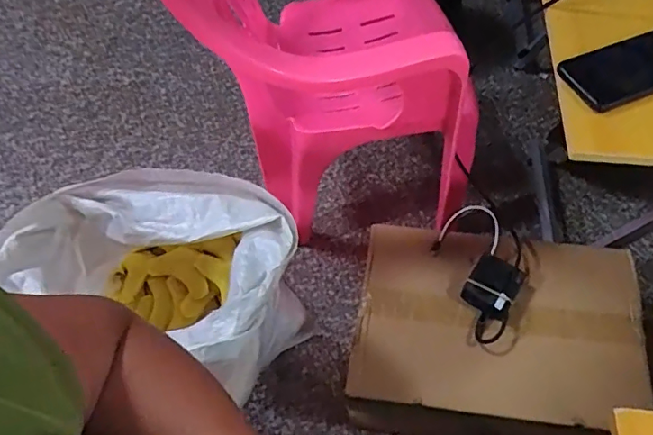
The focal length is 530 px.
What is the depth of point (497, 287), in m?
0.774
